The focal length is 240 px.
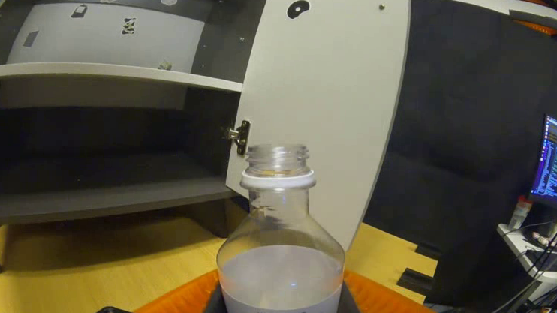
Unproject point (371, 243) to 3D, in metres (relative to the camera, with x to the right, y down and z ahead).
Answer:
(0.214, 0.227, 0.492)

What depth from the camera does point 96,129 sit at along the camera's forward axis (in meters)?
0.396

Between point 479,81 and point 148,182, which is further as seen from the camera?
point 479,81

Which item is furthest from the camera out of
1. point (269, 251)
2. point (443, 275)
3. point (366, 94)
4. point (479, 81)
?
point (443, 275)

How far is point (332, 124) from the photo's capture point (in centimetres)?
26.8

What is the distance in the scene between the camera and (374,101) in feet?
0.772

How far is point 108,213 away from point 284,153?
0.875ft

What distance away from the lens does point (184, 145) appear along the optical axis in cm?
51.9

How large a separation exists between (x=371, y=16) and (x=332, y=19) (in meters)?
0.057

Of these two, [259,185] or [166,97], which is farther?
[166,97]

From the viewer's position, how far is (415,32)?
84.3 cm

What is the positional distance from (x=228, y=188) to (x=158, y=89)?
1.028 feet

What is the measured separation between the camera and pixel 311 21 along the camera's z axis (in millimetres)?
287

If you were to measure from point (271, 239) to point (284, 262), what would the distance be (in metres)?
0.013

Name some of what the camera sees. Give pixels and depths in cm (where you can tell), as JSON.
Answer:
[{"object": "clear bottle", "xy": [281, 269]}, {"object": "cabinet", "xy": [104, 70], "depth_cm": 20.5}]

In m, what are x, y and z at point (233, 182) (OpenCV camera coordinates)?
(-0.072, 0.046, 0.375)

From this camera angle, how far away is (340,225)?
0.847ft

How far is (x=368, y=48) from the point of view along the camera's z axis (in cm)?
23.6
